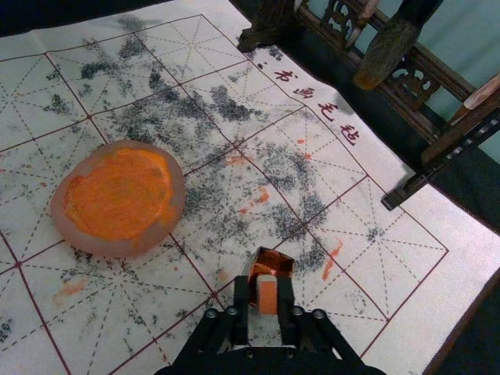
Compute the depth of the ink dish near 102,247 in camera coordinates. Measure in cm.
21.7cm
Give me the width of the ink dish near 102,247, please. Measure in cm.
10.2cm
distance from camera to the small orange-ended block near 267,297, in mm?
148mm
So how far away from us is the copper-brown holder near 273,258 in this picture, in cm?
20.6cm
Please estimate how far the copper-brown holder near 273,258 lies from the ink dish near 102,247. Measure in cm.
12.1cm
